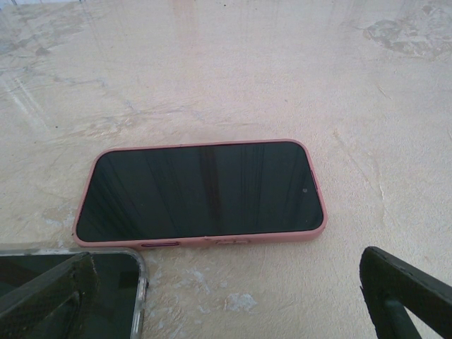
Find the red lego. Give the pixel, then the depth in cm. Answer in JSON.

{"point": null, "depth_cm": null}

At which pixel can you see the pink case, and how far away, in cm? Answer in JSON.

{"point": [201, 191], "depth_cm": 17.3}

